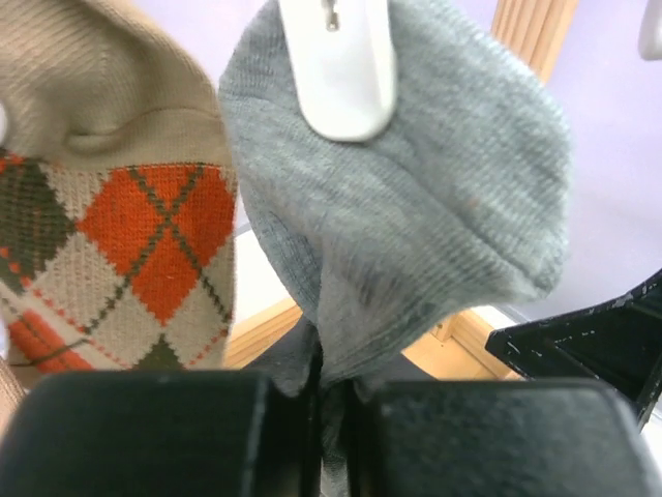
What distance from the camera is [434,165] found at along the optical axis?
0.06 meters

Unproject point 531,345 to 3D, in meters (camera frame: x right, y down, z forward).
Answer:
(0.100, 0.048, 0.207)

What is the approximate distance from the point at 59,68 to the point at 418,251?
2.79 inches

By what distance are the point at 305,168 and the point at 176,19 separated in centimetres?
47.1

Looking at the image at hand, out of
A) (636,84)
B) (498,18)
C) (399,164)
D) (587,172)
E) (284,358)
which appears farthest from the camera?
(587,172)

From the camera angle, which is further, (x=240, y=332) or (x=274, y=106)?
(x=240, y=332)

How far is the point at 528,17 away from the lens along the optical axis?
26.3 centimetres

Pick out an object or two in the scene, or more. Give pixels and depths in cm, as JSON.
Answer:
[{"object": "plain sock", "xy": [414, 207], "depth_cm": 6.6}, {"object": "white clip", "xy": [336, 62], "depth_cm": 6.6}]

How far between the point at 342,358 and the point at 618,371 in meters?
0.16

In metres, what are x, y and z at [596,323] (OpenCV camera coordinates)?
(0.117, 0.033, 0.181)

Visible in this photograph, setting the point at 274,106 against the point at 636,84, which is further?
the point at 636,84

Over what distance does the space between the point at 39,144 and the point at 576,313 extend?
0.690ft

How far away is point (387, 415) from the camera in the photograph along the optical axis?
0.110 feet

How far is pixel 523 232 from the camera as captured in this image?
0.06m

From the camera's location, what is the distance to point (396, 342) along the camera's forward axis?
7.4 centimetres

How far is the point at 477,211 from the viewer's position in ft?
0.20

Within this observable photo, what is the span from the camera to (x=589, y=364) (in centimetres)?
18.5

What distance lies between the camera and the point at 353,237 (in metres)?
0.07
